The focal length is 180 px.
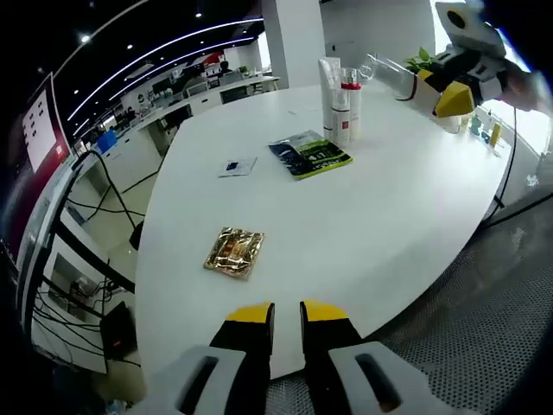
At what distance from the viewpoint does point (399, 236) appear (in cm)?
19.3

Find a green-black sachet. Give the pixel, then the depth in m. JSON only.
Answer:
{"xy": [309, 153], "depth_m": 0.330}

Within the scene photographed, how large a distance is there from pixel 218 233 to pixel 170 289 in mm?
102

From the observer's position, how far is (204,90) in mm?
2607

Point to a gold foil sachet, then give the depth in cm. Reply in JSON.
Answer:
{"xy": [233, 251], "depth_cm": 21.1}

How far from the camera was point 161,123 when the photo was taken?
7.390 ft

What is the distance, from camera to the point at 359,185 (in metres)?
0.261

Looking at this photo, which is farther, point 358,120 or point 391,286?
point 358,120

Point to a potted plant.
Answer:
(421, 60)

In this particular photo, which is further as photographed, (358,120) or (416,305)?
(358,120)

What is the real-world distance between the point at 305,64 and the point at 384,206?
9.402 ft

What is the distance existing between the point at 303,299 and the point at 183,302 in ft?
0.453

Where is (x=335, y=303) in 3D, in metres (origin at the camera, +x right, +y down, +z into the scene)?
(0.049, 0.083, 0.157)

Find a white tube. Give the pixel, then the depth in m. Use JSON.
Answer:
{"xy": [329, 83], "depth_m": 0.260}

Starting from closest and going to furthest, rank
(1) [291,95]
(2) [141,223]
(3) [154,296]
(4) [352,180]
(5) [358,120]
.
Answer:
1. (3) [154,296]
2. (4) [352,180]
3. (5) [358,120]
4. (1) [291,95]
5. (2) [141,223]

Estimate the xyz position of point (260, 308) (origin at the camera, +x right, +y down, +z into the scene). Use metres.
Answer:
(-0.014, 0.052, 0.095)

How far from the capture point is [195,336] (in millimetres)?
146

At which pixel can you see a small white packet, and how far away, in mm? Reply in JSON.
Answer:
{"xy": [235, 165], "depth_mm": 346}

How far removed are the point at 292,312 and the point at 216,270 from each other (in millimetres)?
100

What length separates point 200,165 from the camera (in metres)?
0.377

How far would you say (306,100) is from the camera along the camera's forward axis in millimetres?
643

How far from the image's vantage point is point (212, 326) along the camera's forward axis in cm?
15.4

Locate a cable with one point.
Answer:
[509,164]
